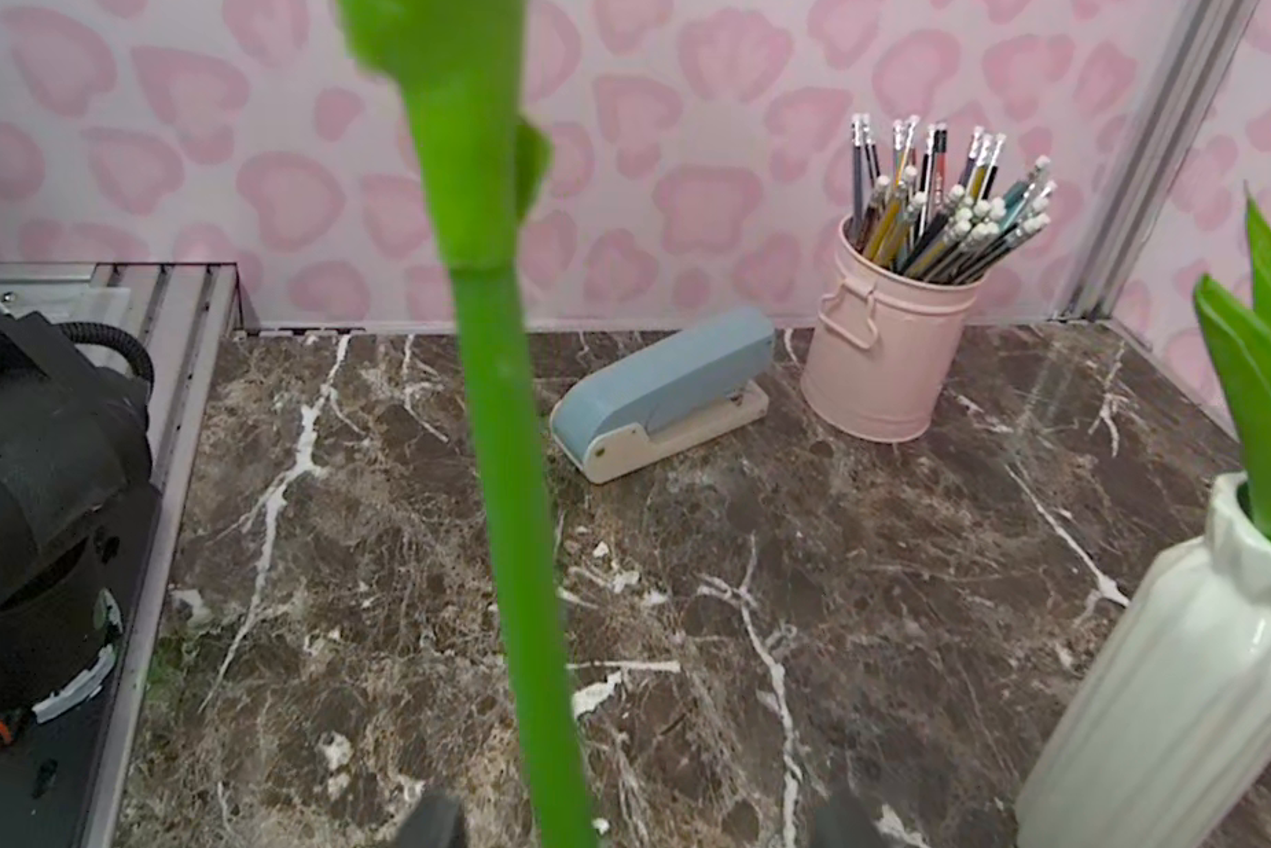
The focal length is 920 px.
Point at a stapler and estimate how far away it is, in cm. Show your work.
Location: (662, 389)
Endpoints: (647, 346), (691, 447)
Size in pixels = √((691 - 647)² + (447 - 346)²) = 110 px
True size ≈ 6.8 cm
Distance = focal length · true size / size in pixels = 920 · 6.8 / 110 = 56.9 cm
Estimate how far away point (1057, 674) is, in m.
0.472
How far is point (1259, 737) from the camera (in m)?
0.309
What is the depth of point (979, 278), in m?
0.554
